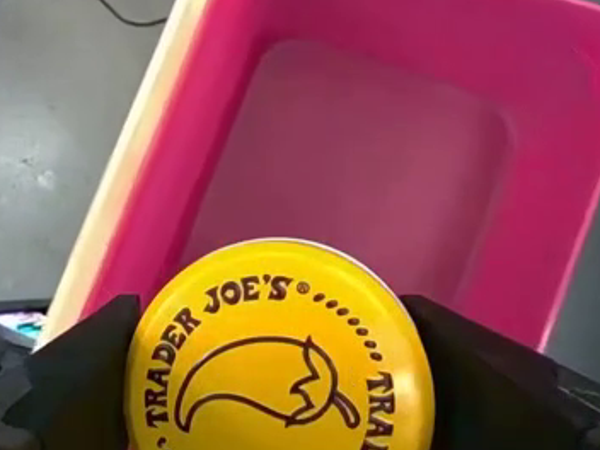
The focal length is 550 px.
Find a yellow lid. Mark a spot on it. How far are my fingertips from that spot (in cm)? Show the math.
Where the fingertips would meet: at (272, 318), depth ≈ 11.0 cm
Yellow lid: at (266, 370), depth ≈ 8.0 cm
Forward = object depth − fingertip depth = 8.0 − 11.0 = -3.0 cm
Right of the fingertips ≈ -0.4 cm
Down from the fingertips ≈ 0.2 cm
Straight-line distance = √(forward² + right² + down²) = √((-3.0)² + (-0.4)² + 0.2²) = 3.0 cm
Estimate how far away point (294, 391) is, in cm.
7.9
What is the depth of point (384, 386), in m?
0.077
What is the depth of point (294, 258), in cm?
8.2
